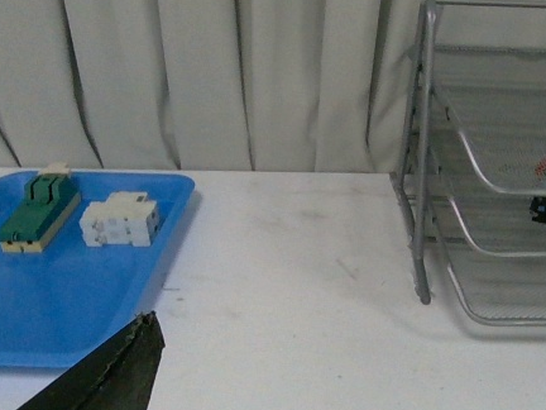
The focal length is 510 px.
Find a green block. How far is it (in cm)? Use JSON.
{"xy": [38, 214], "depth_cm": 57.5}
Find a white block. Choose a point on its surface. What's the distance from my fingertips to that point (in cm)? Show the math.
Where the fingertips would meet: pixel (356, 320), depth ≈ 10.2 cm
White block: pixel (118, 219), depth ≈ 55.7 cm
Forward = object depth - fingertip depth = 55.7 - 10.2 = 45.5 cm
Right of the fingertips ≈ -22.3 cm
Down from the fingertips ≈ -1.5 cm
Total distance = √(forward² + right² + down²) = √(45.5² + (-22.3)² + (-1.5)²) = 50.7 cm
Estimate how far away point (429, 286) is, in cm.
52.2
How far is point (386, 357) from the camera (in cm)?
44.0
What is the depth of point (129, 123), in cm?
70.4
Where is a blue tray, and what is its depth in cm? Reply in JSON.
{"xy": [22, 284], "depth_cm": 51.7}
